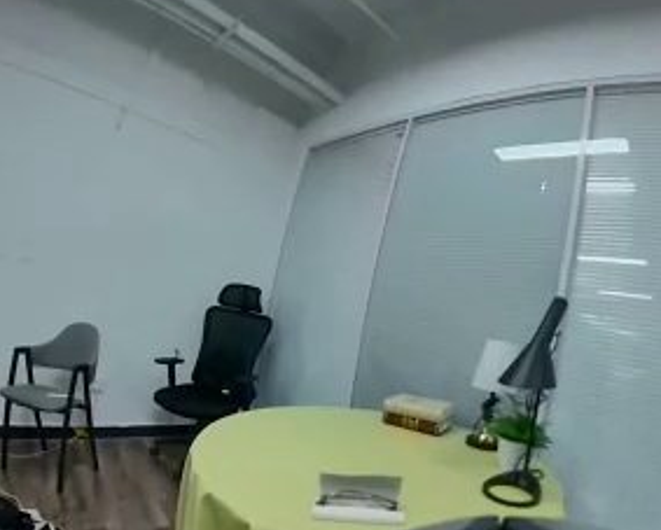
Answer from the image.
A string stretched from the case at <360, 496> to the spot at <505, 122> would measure 1.77 m.
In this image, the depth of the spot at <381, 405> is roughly 1.73 m.
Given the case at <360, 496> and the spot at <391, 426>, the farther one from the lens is the spot at <391, 426>.
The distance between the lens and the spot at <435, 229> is 1.77 m.
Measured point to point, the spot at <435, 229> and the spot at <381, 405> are 0.95 m apart.
